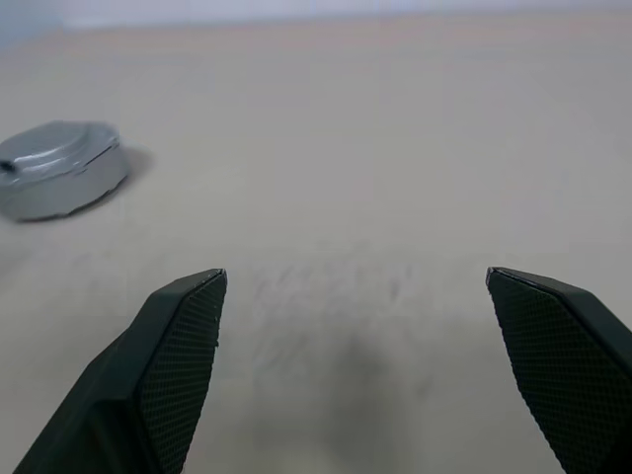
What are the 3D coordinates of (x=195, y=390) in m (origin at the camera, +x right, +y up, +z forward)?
(-0.023, -0.031, 0.079)

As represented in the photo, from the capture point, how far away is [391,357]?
155 millimetres

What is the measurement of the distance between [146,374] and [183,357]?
0.040 ft

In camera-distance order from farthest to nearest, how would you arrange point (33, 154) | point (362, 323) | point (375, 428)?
point (33, 154) > point (362, 323) > point (375, 428)

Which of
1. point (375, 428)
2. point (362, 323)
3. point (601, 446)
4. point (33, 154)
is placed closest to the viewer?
point (601, 446)

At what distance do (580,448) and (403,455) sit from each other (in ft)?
0.205

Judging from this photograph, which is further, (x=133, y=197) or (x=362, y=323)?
(x=133, y=197)

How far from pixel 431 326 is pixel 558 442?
0.299 feet

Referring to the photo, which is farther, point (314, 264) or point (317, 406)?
point (314, 264)

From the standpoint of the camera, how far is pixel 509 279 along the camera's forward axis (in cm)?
9.3

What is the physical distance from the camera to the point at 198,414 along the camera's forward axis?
8.1cm

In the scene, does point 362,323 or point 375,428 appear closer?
point 375,428

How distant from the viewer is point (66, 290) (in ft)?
0.680

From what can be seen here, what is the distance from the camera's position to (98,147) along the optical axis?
0.252 meters

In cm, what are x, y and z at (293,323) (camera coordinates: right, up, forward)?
(-0.8, -3.8, 17.5)

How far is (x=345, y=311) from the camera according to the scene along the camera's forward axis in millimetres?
178

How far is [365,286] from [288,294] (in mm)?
37

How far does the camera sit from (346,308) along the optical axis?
179 mm

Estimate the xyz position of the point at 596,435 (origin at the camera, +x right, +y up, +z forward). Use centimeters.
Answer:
(4.8, -3.3, 6.4)

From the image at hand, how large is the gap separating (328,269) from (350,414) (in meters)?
0.078

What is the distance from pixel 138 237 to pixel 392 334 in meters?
0.161

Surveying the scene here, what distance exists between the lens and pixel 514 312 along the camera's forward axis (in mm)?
90

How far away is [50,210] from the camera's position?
0.251 meters
